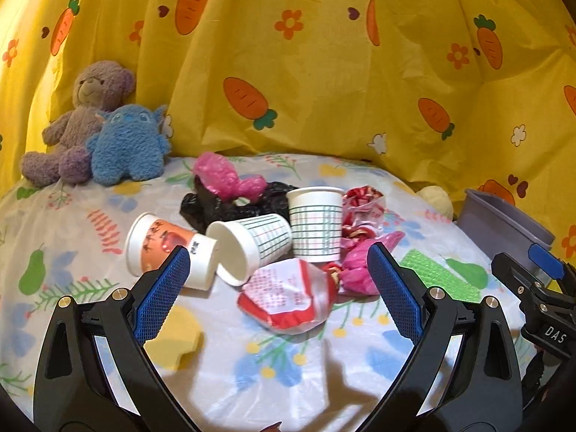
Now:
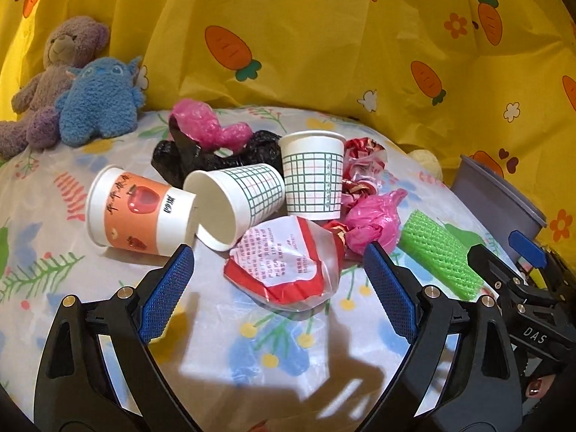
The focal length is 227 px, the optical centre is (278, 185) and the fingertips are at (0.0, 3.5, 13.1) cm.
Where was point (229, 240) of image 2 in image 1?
[242, 277]
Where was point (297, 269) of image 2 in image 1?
[295, 301]
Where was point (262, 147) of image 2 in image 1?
[275, 197]
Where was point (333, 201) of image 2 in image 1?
[332, 246]
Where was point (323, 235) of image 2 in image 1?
[318, 275]
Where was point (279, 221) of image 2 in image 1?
[283, 263]
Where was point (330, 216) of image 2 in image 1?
[329, 258]
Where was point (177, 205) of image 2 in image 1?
[201, 248]
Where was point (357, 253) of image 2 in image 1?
[351, 289]
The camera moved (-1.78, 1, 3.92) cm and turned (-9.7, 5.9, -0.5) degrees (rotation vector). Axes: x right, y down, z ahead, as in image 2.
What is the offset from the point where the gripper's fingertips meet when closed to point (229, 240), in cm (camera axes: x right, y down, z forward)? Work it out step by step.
Match in image 1: (242, 277)
Lens distortion: small
Corrected for the turn = (242, 277) rotated by (9.7, -5.9, 0.5) degrees = (219, 236)
Shift in x = 219 - 229 = -10 px
Pixels from centre = 219 - 278 = -59 px
Depth = (focal length * move right - pixels from centre * move ahead) / shift = (227 * (-1.78) - (-59) * 3.92) / (-10) = (-404.06 - (-231.28)) / (-10) = -172.78 / (-10) = 17.3 cm
Right of the camera ~ -3.9 cm
Down from the camera ~ 4.3 cm
From the fingertips = (right, down, depth) - fingertips = (-3.9, 4.3, 17.3) - (0.0, 3.5, 13.1) = (-3.9, 0.8, 4.2) cm
Would the fingertips close on that exact spot? no
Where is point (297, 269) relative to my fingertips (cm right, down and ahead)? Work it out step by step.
Match in image 1: (295, 301)
Lens distortion: noticeable, but triangulation still works here
Corrected for the turn = (295, 301) rotated by (9.7, -5.9, 0.5) degrees = (270, 256)
Shift in x = 270 - 297 = -27 px
Pixels from centre = 270 - 278 = -8 px
Depth = (focal length * move right - pixels from centre * move ahead) / shift = (227 * (-1.78) - (-8) * 3.92) / (-27) = (-404.06 - (-31.36)) / (-27) = -372.7 / (-27) = 13.8 cm
Right of the camera ~ 1.2 cm
Down from the camera ~ 5.3 cm
From the fingertips = (right, down, depth) - fingertips = (1.2, 5.3, 13.8) - (0.0, 3.5, 13.1) = (1.2, 1.8, 0.7) cm
Would the fingertips close on that exact spot? no
